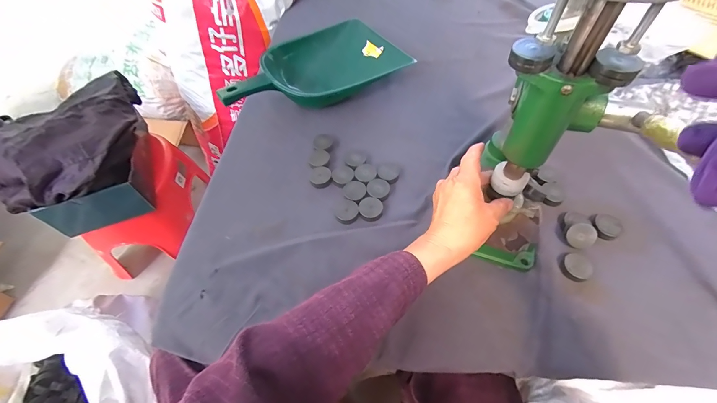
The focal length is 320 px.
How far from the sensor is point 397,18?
0.732 m

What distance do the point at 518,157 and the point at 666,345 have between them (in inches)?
10.67

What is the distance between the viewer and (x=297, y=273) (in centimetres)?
40.8

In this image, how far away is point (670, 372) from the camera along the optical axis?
0.338 m

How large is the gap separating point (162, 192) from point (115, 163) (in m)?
0.152

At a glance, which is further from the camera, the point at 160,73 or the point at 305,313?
the point at 160,73

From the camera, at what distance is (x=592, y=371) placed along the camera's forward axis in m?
0.339

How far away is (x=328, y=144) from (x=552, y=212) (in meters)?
0.343

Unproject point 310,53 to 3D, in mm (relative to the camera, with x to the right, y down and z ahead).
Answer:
(-87, -266, 577)

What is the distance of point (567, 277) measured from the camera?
390 millimetres

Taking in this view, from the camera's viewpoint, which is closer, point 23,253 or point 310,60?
point 310,60

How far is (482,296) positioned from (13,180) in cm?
86.4

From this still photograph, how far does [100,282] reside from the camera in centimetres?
95.6

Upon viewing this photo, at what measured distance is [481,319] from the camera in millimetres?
374

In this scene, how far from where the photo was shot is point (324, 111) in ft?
1.824

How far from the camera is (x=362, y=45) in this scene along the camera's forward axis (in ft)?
2.000

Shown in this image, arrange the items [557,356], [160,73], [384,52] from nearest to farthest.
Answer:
[557,356] < [384,52] < [160,73]

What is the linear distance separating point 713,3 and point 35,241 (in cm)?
183.4

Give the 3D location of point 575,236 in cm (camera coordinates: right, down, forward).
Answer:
(27.2, 4.4, 40.4)

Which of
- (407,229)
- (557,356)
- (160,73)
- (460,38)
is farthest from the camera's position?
(160,73)

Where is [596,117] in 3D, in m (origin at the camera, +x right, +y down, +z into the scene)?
(0.212, -0.075, 0.287)

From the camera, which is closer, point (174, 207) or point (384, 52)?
point (384, 52)

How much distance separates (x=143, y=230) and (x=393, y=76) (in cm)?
72.1
